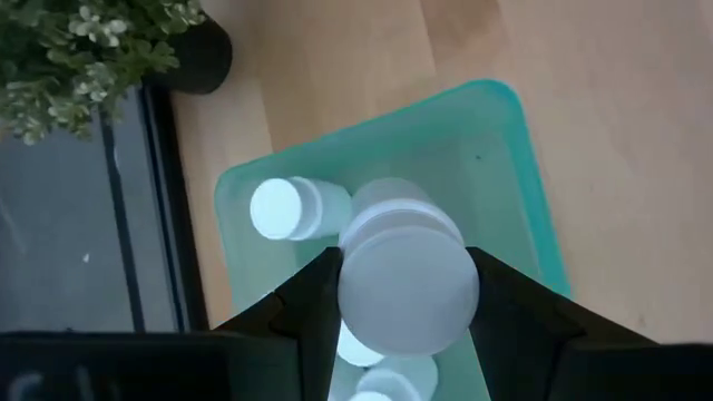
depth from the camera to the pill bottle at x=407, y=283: 9 centimeters.
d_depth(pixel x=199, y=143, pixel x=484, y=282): 24 centimeters.
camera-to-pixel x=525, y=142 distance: 18 centimeters.
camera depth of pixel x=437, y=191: 24 centimeters.
